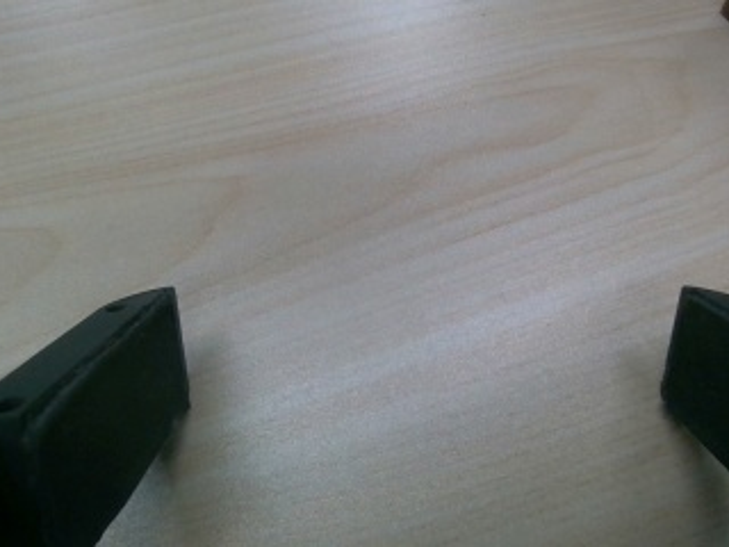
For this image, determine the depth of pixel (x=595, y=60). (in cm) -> about 14.0 cm
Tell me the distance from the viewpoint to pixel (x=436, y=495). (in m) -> about 0.090 m
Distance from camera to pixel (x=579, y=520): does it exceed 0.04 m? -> yes
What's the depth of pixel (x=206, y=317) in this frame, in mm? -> about 107 mm
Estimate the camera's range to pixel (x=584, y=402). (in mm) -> about 96 mm
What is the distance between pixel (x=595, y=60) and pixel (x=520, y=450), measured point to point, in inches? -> about 4.4 in
